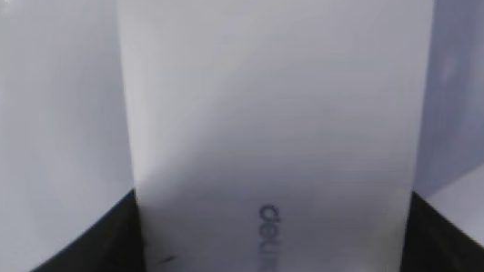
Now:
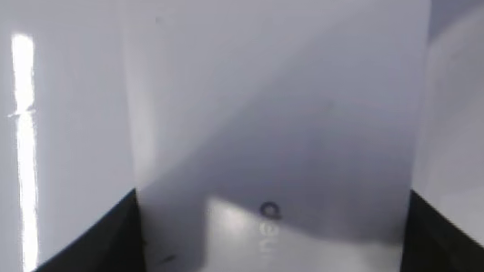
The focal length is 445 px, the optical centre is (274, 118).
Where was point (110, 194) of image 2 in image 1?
out of view
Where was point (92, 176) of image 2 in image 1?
out of view
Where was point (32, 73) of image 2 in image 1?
out of view
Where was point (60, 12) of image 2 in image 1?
out of view
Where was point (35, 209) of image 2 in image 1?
out of view
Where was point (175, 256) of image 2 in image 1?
moved
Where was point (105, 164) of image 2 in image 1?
out of view
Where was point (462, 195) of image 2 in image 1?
out of view
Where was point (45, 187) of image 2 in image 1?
out of view
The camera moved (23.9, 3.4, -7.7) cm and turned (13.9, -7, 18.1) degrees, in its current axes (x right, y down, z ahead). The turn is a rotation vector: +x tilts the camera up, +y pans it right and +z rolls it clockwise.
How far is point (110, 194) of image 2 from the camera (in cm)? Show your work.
In image 1: out of view, so can't triangulate
Estimated depth ≈ 18.6 cm
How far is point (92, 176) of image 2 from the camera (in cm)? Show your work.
In image 1: out of view, so can't triangulate
Estimated depth ≈ 18.5 cm
